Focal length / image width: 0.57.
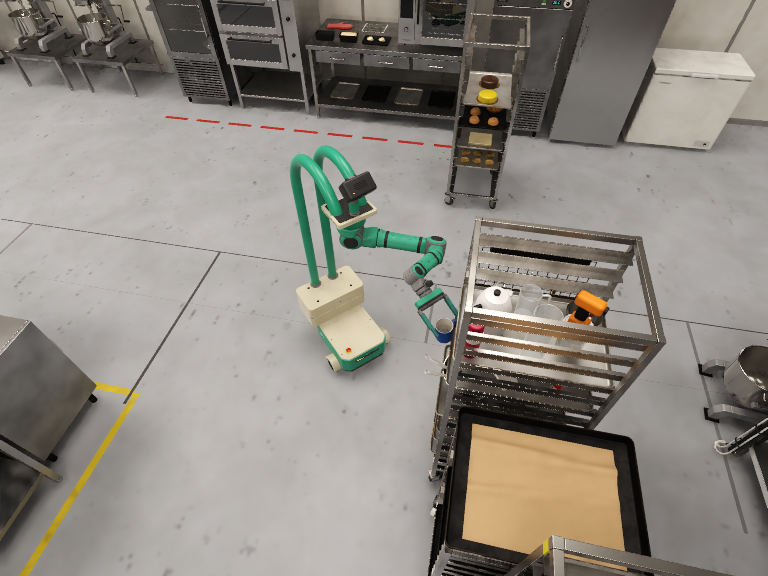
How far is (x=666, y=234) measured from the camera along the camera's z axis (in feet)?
13.475

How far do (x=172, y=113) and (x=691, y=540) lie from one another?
6481 millimetres

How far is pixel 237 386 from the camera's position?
3.152 metres

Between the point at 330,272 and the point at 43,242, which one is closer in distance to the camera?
the point at 330,272

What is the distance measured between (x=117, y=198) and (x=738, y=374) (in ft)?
17.722

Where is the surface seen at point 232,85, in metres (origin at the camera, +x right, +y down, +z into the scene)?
(-1.909, -2.552, 5.653)

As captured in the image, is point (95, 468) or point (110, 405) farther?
point (110, 405)

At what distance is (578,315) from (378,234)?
1.061 metres

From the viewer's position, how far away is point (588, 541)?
4.663 ft

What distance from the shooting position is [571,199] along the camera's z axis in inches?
175.18

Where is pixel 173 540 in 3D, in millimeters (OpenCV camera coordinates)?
(-1187, 1424, 2529)

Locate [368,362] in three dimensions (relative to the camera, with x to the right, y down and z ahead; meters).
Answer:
(-0.113, 0.542, 3.266)

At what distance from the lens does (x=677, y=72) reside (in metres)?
4.411

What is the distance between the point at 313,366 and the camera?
3249mm

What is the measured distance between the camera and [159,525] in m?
2.580

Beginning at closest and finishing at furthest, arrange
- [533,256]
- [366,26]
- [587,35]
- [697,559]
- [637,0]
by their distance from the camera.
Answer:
[533,256] → [697,559] → [637,0] → [587,35] → [366,26]

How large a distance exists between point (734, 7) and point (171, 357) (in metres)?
6.209

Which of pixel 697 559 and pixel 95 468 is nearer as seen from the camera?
pixel 697 559

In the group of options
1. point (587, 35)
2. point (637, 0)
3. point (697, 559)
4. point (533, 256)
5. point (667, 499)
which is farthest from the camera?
point (587, 35)

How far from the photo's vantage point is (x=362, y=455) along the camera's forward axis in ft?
9.277

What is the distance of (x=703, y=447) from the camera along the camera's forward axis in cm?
283.6

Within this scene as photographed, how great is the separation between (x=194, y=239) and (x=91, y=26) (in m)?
3.511

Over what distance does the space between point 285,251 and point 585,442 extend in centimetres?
301.9
